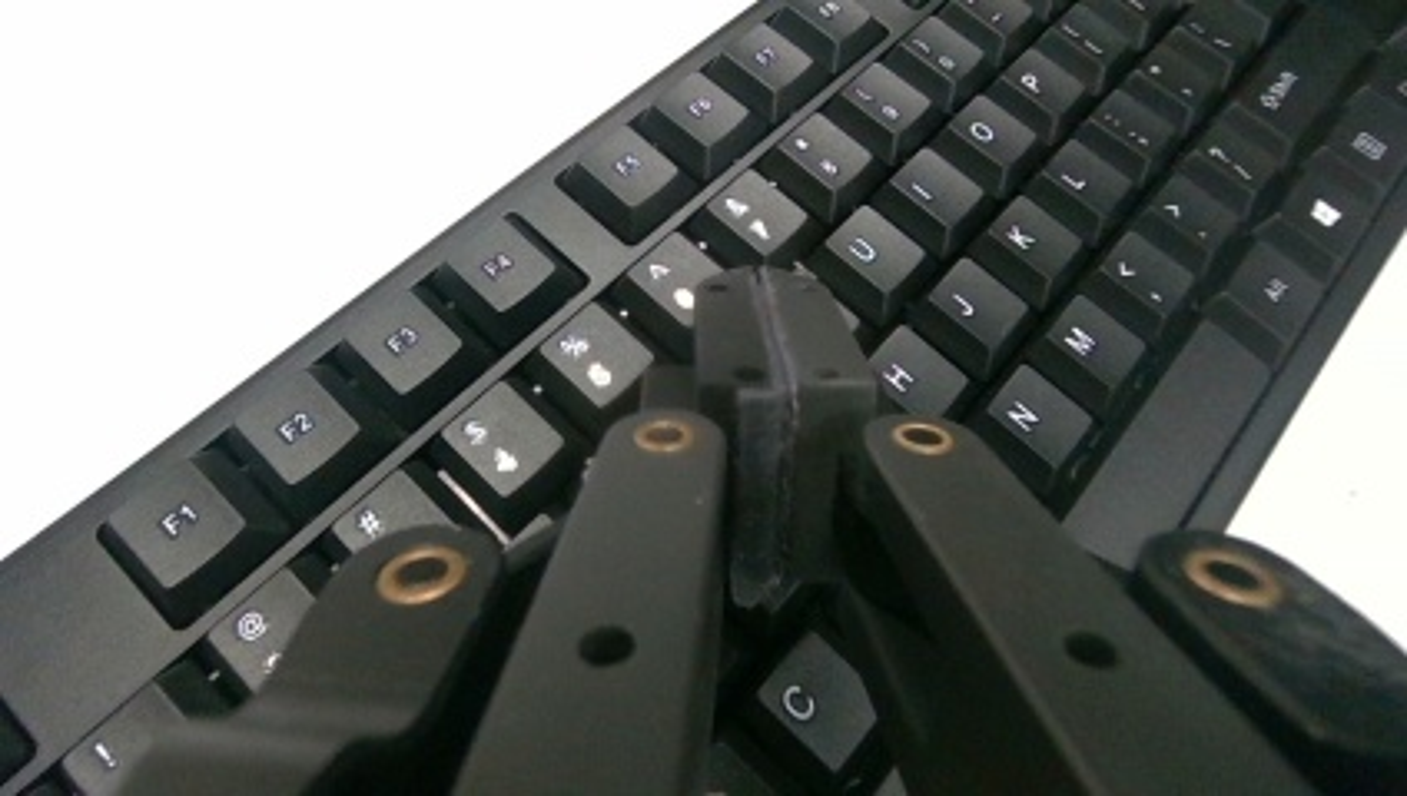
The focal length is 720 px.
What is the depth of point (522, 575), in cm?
6.7
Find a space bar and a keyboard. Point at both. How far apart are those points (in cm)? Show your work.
Space bar: pixel (1139, 492), depth ≈ 11.3 cm
Keyboard: pixel (84, 701), depth ≈ 8.9 cm
Difference in the image plane ≈ 14.8 cm
Depth difference = 11.3 − 8.9 = 2.4 cm
Total distance = √(difference in the image plane² + depth difference²) = √(14.8² + 2.4²) = 15.0 cm
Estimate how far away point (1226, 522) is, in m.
0.117
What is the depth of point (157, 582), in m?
0.093
